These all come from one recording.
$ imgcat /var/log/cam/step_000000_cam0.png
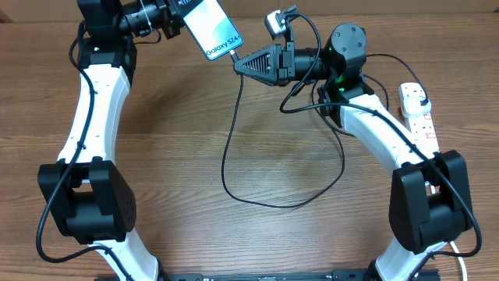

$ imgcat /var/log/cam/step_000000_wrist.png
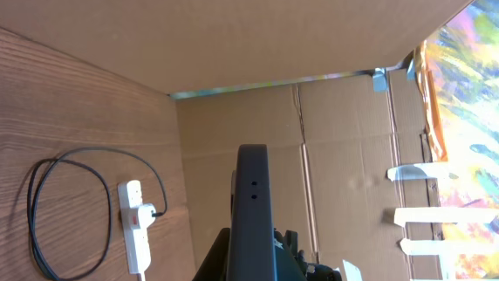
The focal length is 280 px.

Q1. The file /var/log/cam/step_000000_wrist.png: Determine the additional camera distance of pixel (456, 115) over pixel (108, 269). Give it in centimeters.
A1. 35.4 centimeters

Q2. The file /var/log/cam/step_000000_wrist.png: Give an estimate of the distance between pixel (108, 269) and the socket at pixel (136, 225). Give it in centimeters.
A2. 9.6 centimeters

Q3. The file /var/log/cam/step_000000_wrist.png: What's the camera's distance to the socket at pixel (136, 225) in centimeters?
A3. 61.5 centimeters

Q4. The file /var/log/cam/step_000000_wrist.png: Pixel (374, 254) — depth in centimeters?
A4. 93.6 centimeters

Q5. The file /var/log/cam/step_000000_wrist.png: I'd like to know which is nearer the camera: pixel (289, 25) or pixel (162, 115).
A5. pixel (289, 25)

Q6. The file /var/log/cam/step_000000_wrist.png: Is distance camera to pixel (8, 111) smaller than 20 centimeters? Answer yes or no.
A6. no

